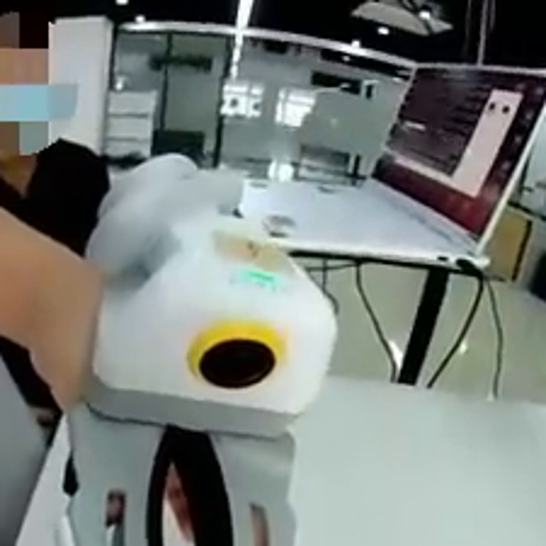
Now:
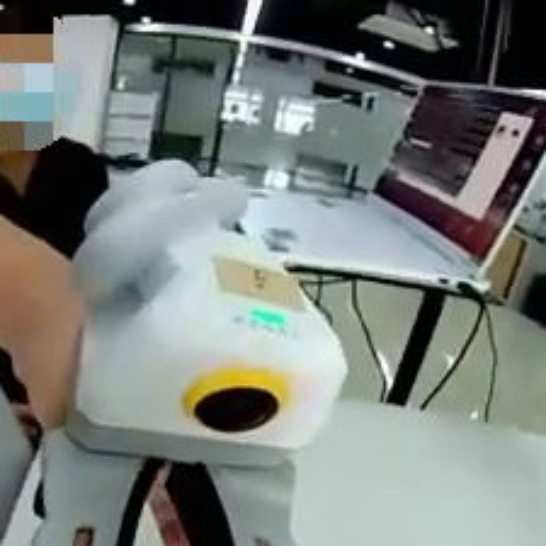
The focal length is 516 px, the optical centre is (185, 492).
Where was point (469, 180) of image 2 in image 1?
[463, 159]
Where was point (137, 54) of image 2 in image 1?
[133, 53]
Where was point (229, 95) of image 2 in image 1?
[228, 90]
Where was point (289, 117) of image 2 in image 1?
[290, 109]
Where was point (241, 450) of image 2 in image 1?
[242, 414]
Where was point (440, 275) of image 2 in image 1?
[439, 253]
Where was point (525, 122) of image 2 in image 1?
[515, 98]
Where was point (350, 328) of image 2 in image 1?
[360, 316]
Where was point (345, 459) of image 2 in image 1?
[354, 439]
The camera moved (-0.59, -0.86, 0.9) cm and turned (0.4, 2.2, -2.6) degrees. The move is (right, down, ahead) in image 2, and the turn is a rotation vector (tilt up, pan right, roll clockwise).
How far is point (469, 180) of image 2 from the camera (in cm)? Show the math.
In image 1: (463, 159)
Lens distortion: too large to triangulate
Depth: about 44.8 cm
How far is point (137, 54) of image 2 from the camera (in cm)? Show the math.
In image 1: (133, 53)
Lens distortion: too large to triangulate
Depth: about 391.2 cm
